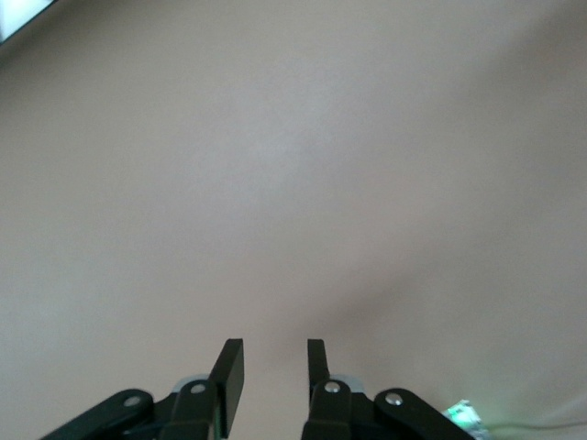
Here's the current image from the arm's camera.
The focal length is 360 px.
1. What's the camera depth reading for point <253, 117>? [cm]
55.1 centimetres
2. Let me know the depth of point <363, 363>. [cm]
61.3 centimetres
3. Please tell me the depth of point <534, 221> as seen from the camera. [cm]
56.7 centimetres
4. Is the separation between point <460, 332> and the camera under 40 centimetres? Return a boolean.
false
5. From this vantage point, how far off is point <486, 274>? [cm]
58.4 centimetres
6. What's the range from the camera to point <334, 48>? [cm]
53.7 centimetres
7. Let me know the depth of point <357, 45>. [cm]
53.6 centimetres
